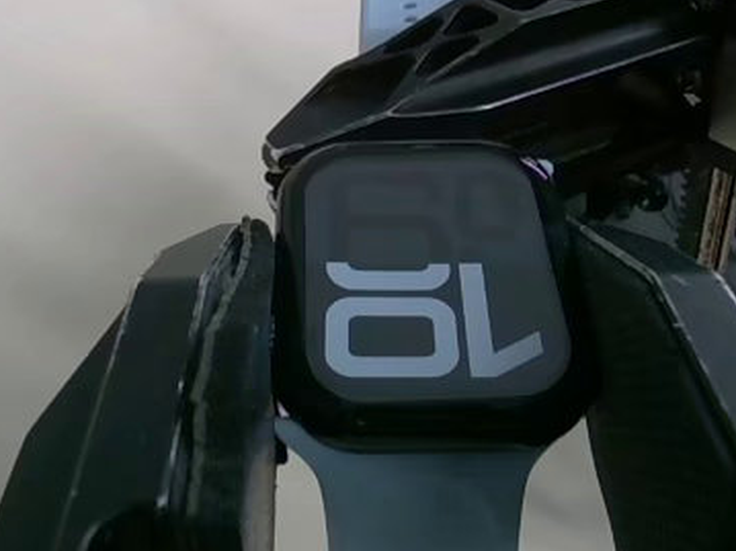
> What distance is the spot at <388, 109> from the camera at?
about 10.7 centimeters
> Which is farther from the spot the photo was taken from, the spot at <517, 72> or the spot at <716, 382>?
the spot at <517, 72>
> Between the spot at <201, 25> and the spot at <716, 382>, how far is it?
about 22.0 centimeters
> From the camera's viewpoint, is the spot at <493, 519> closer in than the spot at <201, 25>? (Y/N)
Y
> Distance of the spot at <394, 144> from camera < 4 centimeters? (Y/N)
N
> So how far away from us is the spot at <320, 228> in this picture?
about 9.6 centimeters
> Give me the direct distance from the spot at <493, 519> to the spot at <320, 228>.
about 3.7 centimeters
